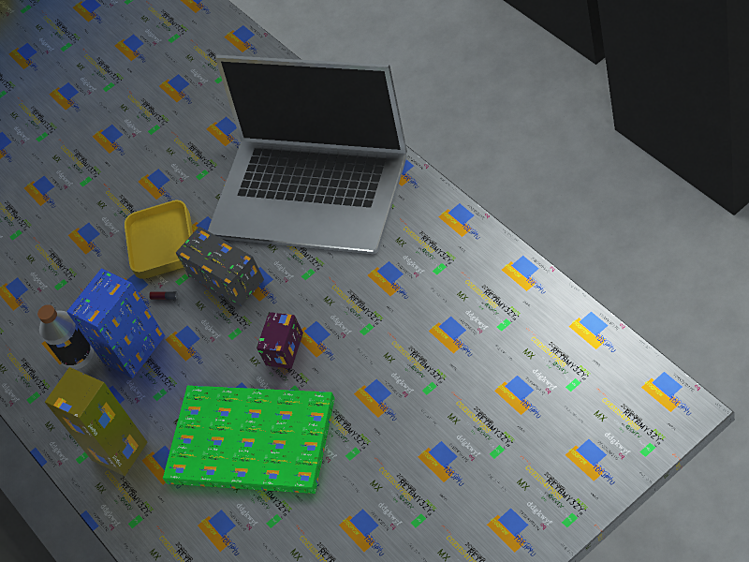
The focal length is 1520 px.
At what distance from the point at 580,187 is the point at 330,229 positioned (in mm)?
1078

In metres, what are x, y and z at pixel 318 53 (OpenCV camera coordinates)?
(-0.149, -0.607, 4.058)

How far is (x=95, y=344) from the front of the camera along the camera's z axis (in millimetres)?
2614

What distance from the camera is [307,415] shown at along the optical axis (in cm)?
251.3

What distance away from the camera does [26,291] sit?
2816 mm

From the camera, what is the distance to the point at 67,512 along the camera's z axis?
344.1cm

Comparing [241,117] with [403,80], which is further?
[403,80]

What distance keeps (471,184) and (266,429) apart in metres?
1.351

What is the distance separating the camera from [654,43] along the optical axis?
3.253m

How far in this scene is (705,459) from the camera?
3.180 metres

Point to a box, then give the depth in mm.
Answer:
(250,438), 2511 mm

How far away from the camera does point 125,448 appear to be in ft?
8.283

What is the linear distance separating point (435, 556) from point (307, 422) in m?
0.321

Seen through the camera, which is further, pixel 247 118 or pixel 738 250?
pixel 738 250

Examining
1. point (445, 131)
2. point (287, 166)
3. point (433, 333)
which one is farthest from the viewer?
point (445, 131)

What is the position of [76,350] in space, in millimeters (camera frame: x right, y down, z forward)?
(-521, 122, 2655)

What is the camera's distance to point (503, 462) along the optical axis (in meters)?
2.414

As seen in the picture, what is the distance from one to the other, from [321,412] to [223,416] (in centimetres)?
17.1
